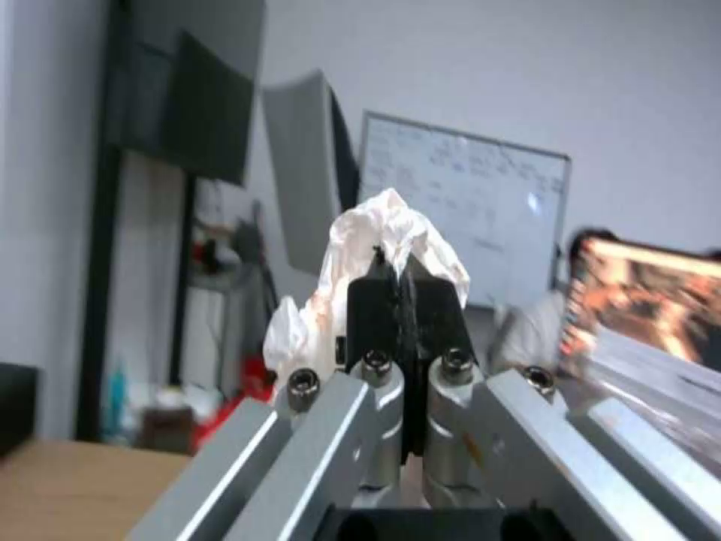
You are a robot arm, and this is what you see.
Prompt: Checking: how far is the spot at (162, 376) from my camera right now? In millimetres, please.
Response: 1345 millimetres.

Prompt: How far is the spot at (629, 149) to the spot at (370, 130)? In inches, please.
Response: 83.1 inches.

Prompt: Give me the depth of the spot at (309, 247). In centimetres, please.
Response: 183.6 centimetres.

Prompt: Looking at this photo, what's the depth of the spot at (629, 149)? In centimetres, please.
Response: 292.1 centimetres.

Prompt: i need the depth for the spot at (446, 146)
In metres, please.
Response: 2.739 metres.

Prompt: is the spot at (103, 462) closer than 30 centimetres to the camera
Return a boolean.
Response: False

